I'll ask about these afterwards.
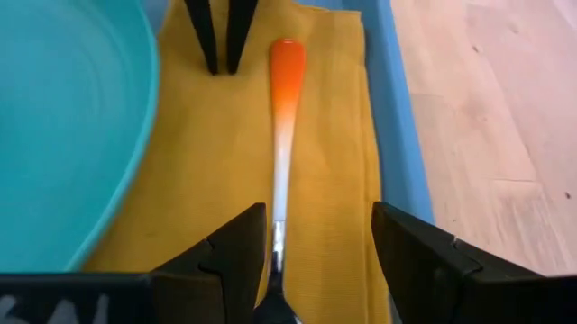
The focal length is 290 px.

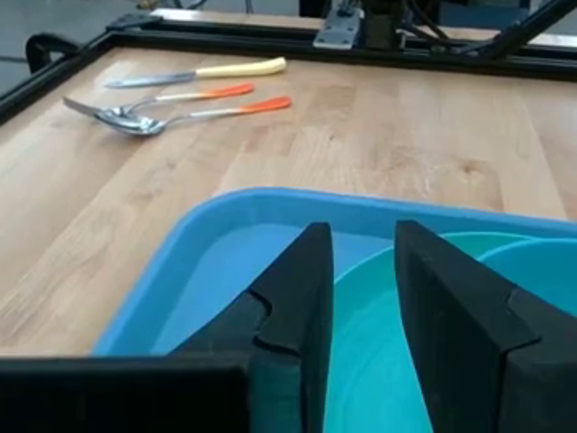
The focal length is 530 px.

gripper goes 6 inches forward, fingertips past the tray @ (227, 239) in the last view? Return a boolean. false
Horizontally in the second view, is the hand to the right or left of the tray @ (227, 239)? right
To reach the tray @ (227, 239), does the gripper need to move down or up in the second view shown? down
